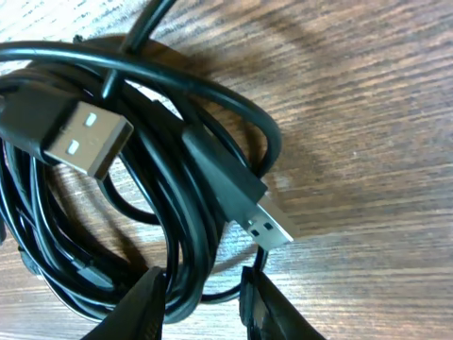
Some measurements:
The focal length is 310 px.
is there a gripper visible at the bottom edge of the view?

yes, its dark fingers poke up from the bottom edge.

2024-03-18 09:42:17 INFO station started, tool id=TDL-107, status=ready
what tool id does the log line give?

TDL-107

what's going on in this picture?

a bundle of coiled cables with usb plugs lies on a wood-grain surface, with dark gripper fingers reaching in from below.

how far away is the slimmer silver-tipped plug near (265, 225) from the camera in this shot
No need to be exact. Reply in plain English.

Estimated at 3 inches.

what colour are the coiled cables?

the cables are black.

